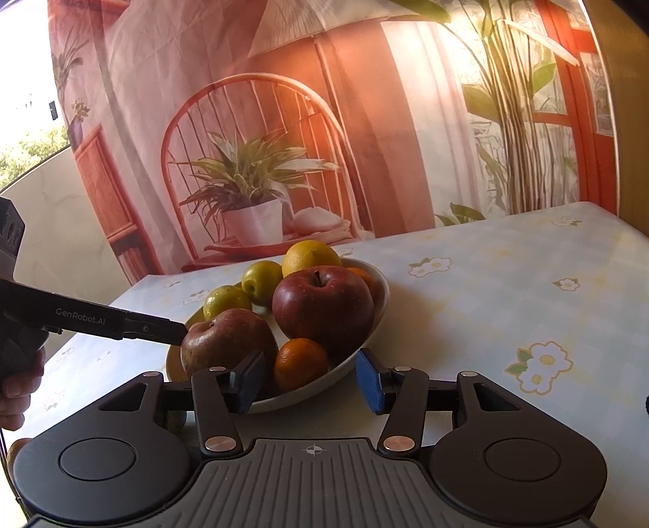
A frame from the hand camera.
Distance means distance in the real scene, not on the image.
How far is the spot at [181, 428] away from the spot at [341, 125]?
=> Roughly 449 millimeters
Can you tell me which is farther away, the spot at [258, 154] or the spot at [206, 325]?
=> The spot at [258, 154]
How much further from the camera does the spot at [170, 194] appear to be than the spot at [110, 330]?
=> Roughly 442 millimeters
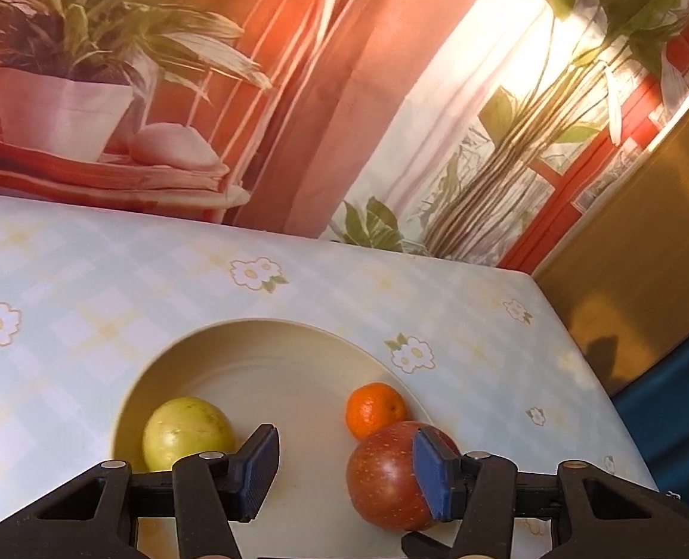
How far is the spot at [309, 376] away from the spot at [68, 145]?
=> Roughly 309 millimeters
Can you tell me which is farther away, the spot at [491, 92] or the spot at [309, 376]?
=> The spot at [491, 92]
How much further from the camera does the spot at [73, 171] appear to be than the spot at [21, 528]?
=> Roughly 310 millimeters
